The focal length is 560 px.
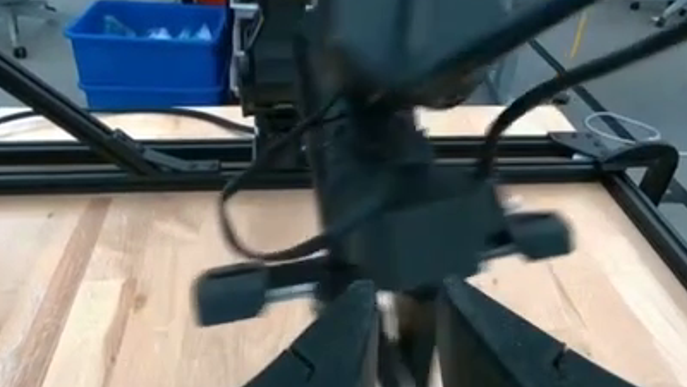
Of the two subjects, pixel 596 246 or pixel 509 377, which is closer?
pixel 509 377

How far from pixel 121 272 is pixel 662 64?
3492mm

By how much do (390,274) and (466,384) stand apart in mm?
122

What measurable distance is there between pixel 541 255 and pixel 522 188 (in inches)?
14.38

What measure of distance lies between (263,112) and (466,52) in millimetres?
384

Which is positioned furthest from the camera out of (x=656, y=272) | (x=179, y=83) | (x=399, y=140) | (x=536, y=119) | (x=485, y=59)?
(x=179, y=83)

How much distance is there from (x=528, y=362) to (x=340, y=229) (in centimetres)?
16.8

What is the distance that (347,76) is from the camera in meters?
0.21

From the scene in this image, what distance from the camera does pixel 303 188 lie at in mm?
591

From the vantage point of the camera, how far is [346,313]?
0.281 ft

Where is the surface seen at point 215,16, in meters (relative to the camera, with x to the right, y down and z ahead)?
(-0.529, -0.732, 2.311)

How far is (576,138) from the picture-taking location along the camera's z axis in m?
0.66

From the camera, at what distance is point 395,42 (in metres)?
0.18

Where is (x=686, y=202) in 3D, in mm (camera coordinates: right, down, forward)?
(1323, 33, 2110)

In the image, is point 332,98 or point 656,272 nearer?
point 332,98

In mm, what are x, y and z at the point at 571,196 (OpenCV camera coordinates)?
(249, 4, 602)

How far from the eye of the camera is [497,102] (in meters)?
2.61

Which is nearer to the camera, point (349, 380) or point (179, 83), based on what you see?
point (349, 380)

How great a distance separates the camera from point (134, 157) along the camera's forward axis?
0.56 metres

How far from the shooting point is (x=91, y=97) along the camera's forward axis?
2175 mm

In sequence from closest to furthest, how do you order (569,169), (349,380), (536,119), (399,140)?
1. (349,380)
2. (399,140)
3. (569,169)
4. (536,119)

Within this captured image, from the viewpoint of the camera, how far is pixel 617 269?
1.687 ft

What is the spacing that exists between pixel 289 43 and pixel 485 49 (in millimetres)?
334
